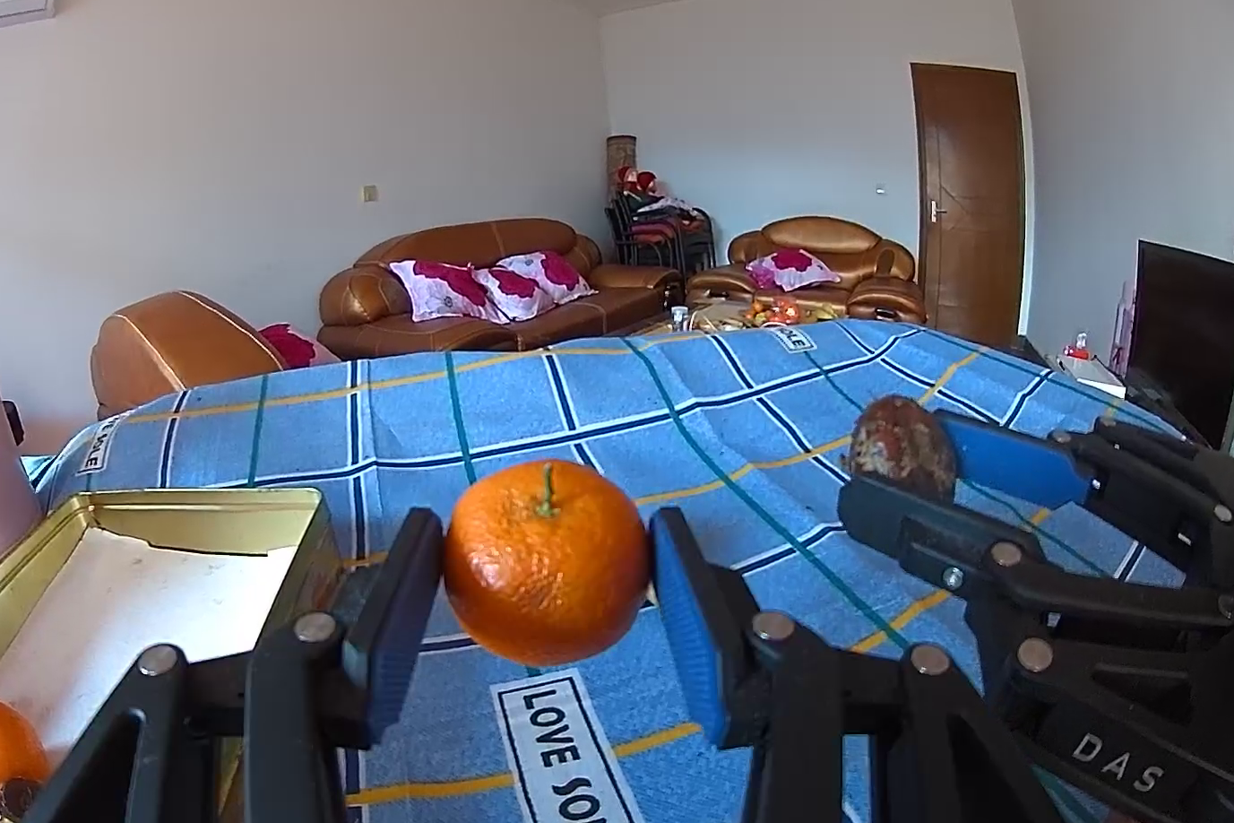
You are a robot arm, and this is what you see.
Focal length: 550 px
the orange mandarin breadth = 4 centimeters
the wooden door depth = 292 centimeters
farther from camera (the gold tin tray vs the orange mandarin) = The gold tin tray
